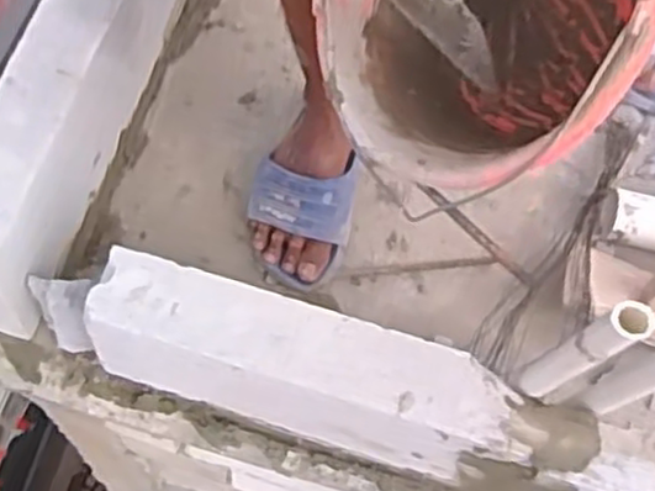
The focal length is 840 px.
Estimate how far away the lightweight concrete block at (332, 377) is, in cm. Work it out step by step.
Opposite edges: (83, 311), (527, 450)
Real span ≈ 44.4 cm
Span in pixels = √((527 - 83)² + (450 - 311)²) = 465 px
Distance = focal length · real span / span in pixels = 840 · 44.4 / 465 = 80.2 cm
